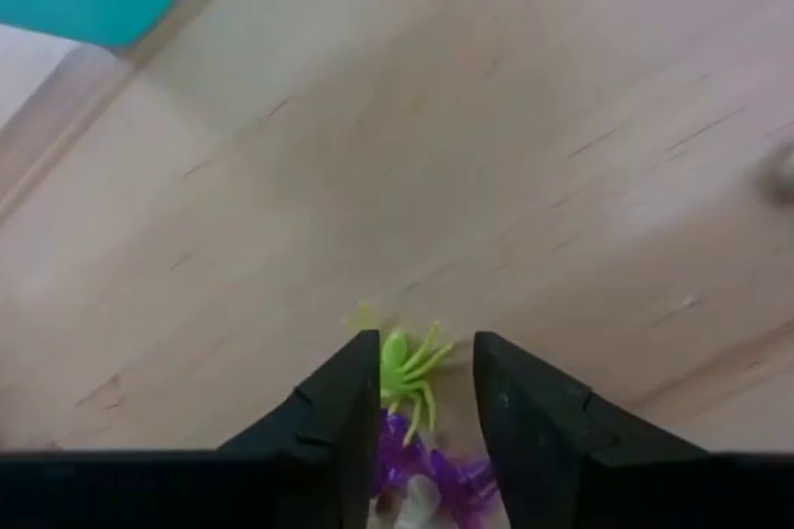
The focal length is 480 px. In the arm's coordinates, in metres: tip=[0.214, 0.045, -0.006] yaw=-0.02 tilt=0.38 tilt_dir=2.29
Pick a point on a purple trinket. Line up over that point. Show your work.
Purple trinket: pixel (416, 469)
Spot straight below the gripper: (436, 342)
Error right in the image ≈ -0.004 m
Error up in the image ≈ -0.032 m
Image right, in the arm's axes = (cos(yaw), sin(yaw)) = (cos(-0.02), sin(-0.02)) = (1.000, -0.020)
Image up, in the arm's axes = (-sin(yaw), cos(yaw)) = (0.020, 1.000)
Move = error right × image right + error up × image up = -0.004 × (1.000, -0.020) + (-0.032) × (0.020, 1.000) = (-0.005, -0.032) m
Target = tip + move = (0.214, 0.045) + (-0.005, -0.032) = (0.209, 0.013) m
Distance to move = √((-0.005)² + (-0.032)²) = 0.032 m
Lined up to begin with (within 0.02 m)? 0.032 ≥ 0.02, so no
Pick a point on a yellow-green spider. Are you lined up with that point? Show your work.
Yellow-green spider: pixel (408, 366)
Spot straight below the gripper: (436, 342)
Error right in the image ≈ -0.007 m
Error up in the image ≈ -0.006 m
Image right, in the arm's axes = (cos(yaw), sin(yaw)) = (cos(-0.02), sin(-0.02)) = (1.000, -0.020)
Image up, in the arm's axes = (-sin(yaw), cos(yaw)) = (0.020, 1.000)
Move = error right × image right + error up × image up = -0.007 × (1.000, -0.020) + (-0.006) × (0.020, 1.000) = (-0.007, -0.006) m
Target = tip + move = (0.214, 0.045) + (-0.007, -0.006) = (0.207, 0.039) m
Distance to move = √((-0.007)² + (-0.006)²) = 0.009 m
Lined up (within 0.02 m)? 0.009 < 0.02, so yes
